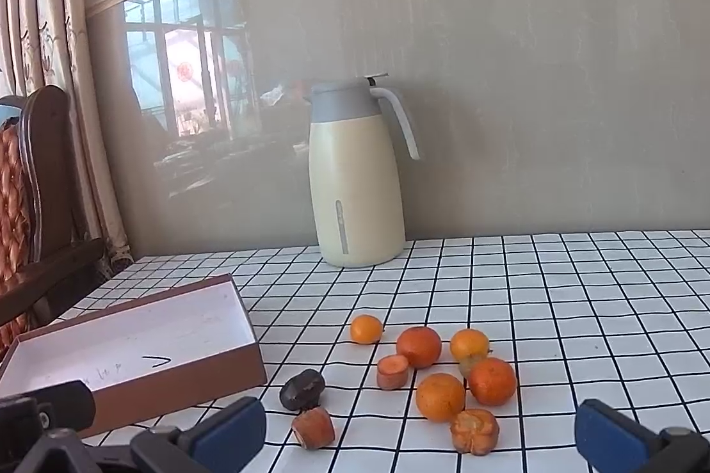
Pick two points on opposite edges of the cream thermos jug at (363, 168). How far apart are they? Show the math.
Physical span ≈ 26.5 cm
Edge pixels: (363, 79), (363, 265)
Span in the image = 265 - 79 = 186 px
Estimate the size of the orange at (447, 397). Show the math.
Physical span ≈ 3.9 cm
Edge pixels: (415, 397), (465, 397)
Span in the image = 465 - 415 = 50 px
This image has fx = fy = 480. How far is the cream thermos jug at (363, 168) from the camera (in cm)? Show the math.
Depth = focal length * physical span / span in the image = 480 * 26.5 / 186 = 68.4 cm
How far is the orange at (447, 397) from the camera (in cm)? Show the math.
Depth = focal length * physical span / span in the image = 480 * 3.9 / 50 = 37.4 cm
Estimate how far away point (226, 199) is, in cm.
82.6
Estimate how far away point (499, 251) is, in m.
0.71
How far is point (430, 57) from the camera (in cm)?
68.8
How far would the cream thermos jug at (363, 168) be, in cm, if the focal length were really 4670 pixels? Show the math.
Depth = focal length * physical span / span in the image = 4670 * 26.5 / 186 = 665.3 cm
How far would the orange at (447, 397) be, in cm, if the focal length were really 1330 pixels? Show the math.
Depth = focal length * physical span / span in the image = 1330 * 3.9 / 50 = 103.7 cm
